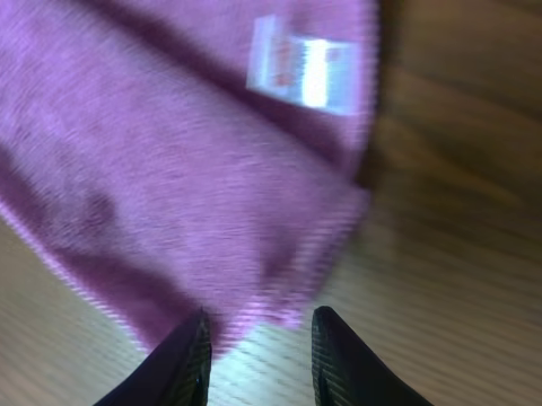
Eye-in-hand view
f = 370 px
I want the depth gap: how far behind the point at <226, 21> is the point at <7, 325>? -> 58 millimetres.
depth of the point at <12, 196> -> 137 millimetres.
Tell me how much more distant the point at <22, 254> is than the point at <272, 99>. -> 48 millimetres.
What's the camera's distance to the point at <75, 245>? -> 130 millimetres.
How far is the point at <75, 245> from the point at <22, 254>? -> 62 millimetres.
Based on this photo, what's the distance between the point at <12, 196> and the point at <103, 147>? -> 44 millimetres.
